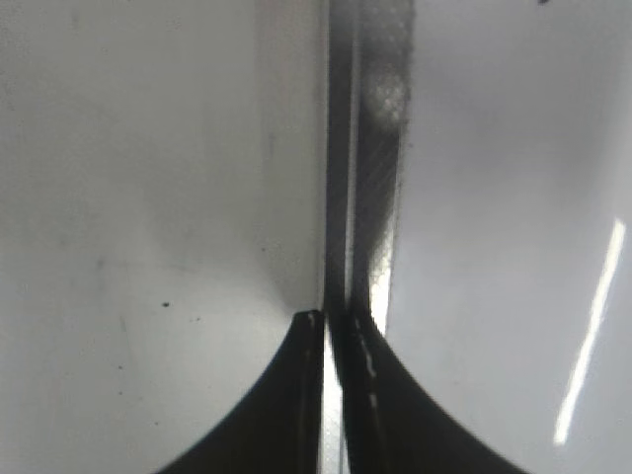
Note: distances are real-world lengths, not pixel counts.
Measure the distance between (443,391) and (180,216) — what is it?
86 millimetres

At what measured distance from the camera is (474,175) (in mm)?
110

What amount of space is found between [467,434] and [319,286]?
58mm

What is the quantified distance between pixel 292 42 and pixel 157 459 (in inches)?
4.86

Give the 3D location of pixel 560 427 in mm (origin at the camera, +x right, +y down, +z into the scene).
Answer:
(71, 60, 143)

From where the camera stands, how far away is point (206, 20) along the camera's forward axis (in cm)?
9.7

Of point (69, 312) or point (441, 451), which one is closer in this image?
point (441, 451)

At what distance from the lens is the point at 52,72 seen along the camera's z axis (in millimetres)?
100

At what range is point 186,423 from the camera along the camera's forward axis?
139 mm

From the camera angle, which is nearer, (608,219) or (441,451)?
(441,451)

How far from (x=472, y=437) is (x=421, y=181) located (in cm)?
5.7

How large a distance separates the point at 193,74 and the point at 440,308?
0.082 m

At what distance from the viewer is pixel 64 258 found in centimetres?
11.9

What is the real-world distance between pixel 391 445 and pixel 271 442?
17 millimetres

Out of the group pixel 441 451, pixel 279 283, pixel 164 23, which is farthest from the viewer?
pixel 279 283

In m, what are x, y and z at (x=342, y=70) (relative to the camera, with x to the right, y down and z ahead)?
(0.005, -0.031, 0.101)

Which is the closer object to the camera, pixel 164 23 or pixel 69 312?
pixel 164 23

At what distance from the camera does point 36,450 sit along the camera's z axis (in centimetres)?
14.2

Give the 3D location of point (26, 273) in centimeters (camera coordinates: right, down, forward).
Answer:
(-7.1, 1.3, 12.0)

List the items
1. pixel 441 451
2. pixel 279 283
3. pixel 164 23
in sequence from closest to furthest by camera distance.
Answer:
pixel 441 451
pixel 164 23
pixel 279 283

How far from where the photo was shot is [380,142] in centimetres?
10.7

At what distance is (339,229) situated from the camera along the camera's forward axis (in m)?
0.116

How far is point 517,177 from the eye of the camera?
11.1 centimetres
